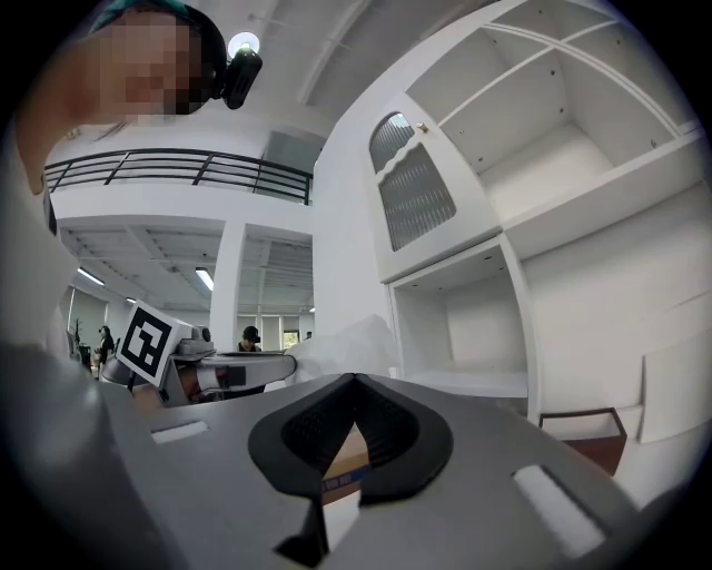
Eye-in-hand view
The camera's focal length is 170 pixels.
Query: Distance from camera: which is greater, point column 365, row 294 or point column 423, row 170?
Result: Point column 365, row 294
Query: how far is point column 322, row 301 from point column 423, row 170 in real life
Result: 1348 mm
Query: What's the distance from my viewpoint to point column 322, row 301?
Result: 1528 mm
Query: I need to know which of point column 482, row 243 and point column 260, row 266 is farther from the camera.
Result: Point column 260, row 266
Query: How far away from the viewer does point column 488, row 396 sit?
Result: 210 mm
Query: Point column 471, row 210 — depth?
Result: 248 mm
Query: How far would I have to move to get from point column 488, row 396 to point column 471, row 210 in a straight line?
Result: 323 mm
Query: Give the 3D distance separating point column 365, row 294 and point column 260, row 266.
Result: 2402 mm
